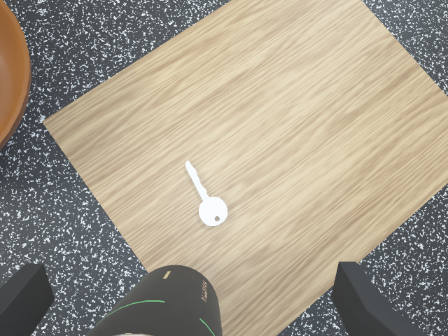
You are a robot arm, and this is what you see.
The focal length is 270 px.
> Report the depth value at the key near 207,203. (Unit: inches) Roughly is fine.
About 8 inches from the camera.
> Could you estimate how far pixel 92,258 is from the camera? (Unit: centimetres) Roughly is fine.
I'd estimate 20 centimetres.
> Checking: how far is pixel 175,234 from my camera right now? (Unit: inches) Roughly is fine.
Approximately 8 inches.
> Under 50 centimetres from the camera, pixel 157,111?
yes
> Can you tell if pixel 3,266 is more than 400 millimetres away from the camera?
no
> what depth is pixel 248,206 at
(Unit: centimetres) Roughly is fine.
Pixel 248,206 sits about 21 centimetres away.
